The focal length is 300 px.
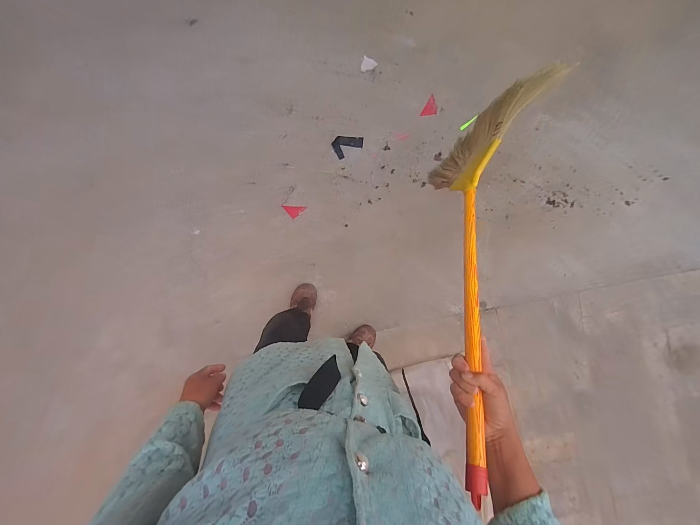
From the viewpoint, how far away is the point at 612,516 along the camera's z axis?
124.7 cm

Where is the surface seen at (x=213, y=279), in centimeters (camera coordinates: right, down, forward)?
(-53.3, 6.5, 115.8)

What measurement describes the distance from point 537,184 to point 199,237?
1.40 m

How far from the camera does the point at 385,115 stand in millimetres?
1206

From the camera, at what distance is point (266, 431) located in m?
0.27

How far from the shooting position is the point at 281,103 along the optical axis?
1.16 m

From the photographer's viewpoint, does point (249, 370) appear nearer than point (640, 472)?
Yes

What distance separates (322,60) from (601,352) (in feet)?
5.50

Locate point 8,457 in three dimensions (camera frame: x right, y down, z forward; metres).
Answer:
(-1.344, 0.767, 1.168)

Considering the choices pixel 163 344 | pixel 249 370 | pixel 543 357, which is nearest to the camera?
pixel 249 370

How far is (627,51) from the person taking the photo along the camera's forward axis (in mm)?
1193

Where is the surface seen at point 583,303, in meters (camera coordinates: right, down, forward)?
(0.992, 0.172, 1.268)

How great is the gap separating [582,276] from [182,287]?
5.417 ft

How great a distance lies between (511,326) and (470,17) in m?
1.28

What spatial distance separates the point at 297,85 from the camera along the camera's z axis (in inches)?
45.82

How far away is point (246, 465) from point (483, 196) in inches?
49.69

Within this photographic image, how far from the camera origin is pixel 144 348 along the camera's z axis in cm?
112.3

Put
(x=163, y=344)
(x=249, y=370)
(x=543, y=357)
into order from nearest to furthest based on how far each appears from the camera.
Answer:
(x=249, y=370), (x=163, y=344), (x=543, y=357)

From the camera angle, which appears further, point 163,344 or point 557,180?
point 557,180

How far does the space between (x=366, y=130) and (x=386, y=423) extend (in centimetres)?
110.1

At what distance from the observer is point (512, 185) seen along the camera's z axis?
1.25m

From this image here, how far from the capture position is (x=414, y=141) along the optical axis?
121.8 cm
